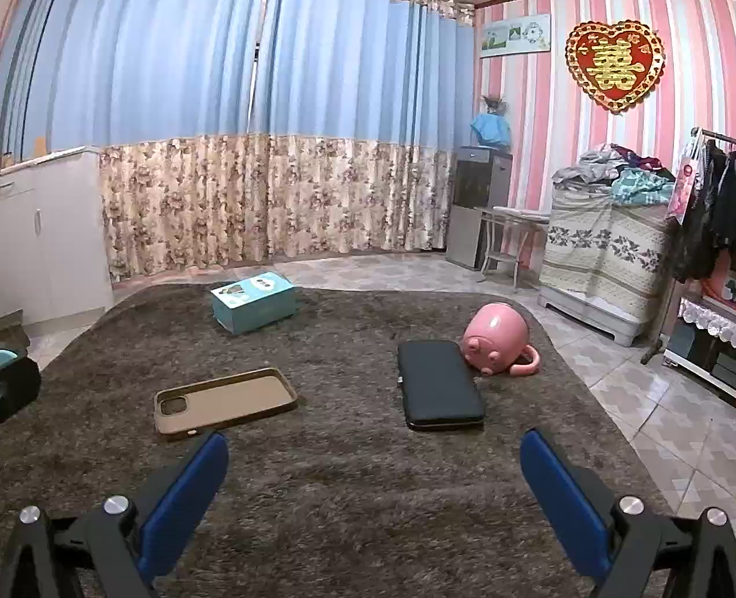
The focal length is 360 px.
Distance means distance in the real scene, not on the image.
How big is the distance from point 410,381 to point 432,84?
2.982 meters

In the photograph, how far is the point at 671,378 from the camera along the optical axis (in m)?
1.364

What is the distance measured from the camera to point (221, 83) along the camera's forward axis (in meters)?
1.911

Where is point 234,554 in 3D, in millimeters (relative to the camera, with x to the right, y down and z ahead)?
(-90, 167, 180)

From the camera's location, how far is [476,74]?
2.759 m

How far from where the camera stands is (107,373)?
35.0 centimetres

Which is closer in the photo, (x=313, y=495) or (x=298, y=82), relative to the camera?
(x=313, y=495)

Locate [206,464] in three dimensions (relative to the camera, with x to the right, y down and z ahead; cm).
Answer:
(-4.6, 4.6, 8.7)

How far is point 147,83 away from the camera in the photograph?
1654 mm

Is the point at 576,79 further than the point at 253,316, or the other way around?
the point at 576,79

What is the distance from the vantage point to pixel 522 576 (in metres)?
0.172

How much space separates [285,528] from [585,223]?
7.057 ft

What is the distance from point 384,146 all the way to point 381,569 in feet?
9.325

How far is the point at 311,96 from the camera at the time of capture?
2.254 m

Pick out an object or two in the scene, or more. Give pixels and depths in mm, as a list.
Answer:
- pink pig-shaped mug (497, 346): 404 mm
- teal box (253, 302): 476 mm
- tan phone case (224, 400): 343 mm
- black flat case (438, 384): 371 mm

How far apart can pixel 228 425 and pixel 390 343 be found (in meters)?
0.246

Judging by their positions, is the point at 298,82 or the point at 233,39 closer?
the point at 233,39

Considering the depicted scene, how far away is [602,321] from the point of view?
1768 mm
